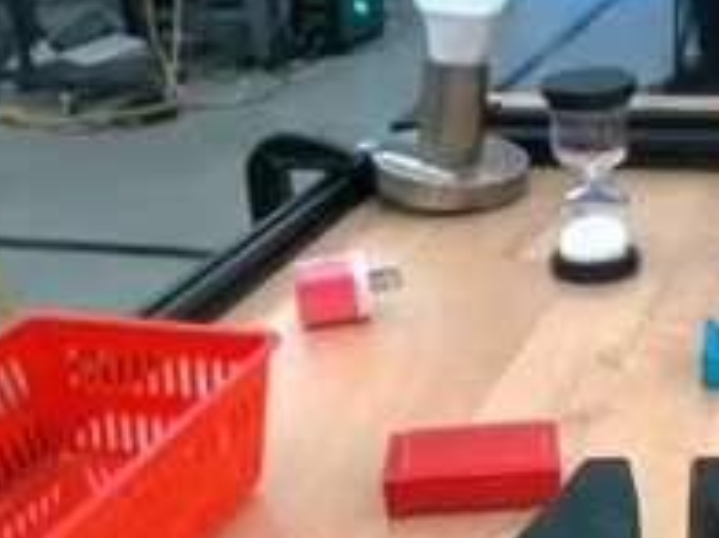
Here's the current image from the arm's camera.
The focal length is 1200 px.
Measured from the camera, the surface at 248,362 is 16 in away.
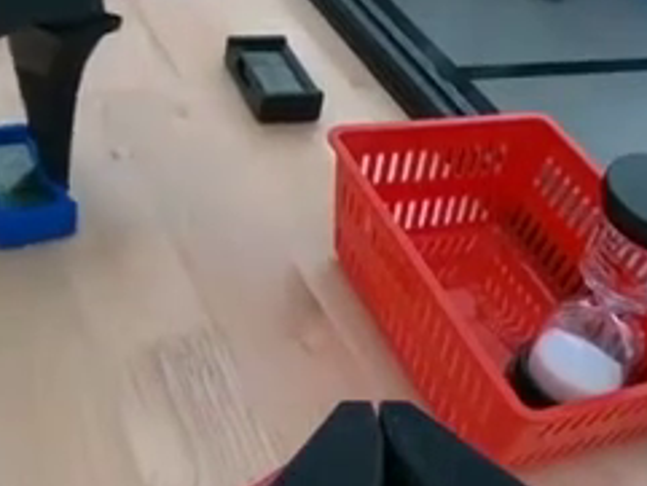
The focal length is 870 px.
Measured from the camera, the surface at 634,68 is 104 in away.
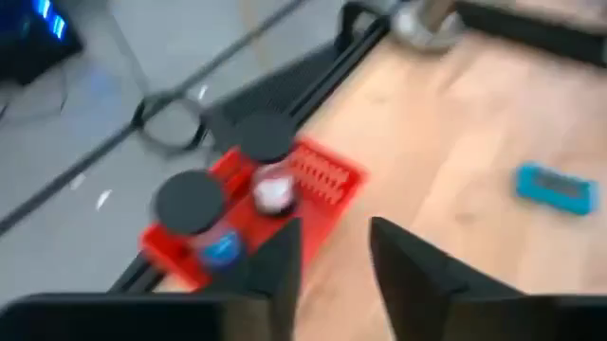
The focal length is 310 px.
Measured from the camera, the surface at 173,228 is 7 in away.
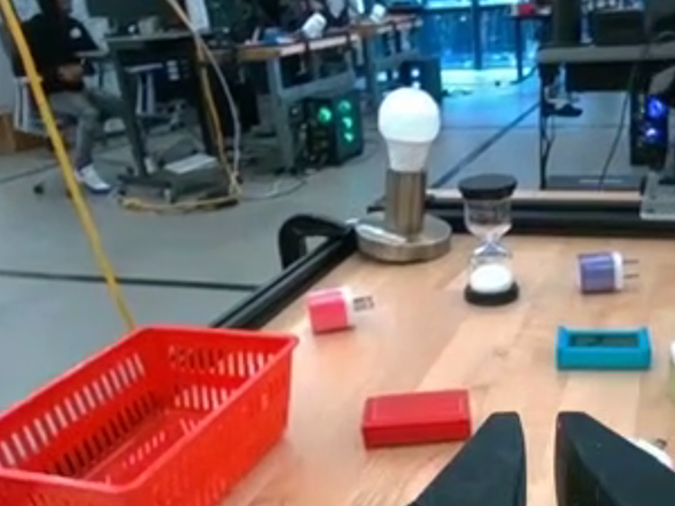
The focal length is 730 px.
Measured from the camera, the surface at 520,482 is 3 in away.
